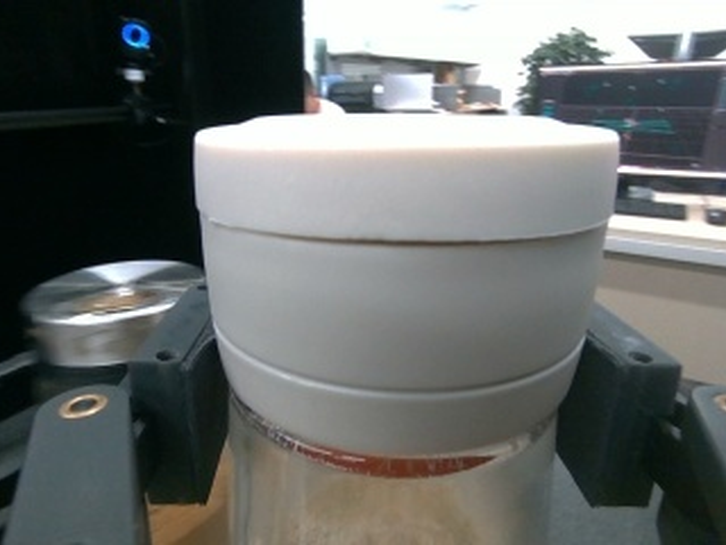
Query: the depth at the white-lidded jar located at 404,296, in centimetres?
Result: About 6.0 centimetres.
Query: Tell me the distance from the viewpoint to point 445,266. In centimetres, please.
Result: Around 5.9 centimetres.
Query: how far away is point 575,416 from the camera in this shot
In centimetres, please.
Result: Point 575,416 sits about 8.7 centimetres away.
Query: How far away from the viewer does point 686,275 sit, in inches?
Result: Close to 52.7 inches.
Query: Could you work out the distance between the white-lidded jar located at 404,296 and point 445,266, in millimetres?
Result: Looks like 6 millimetres.
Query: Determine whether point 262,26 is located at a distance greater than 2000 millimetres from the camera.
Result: no
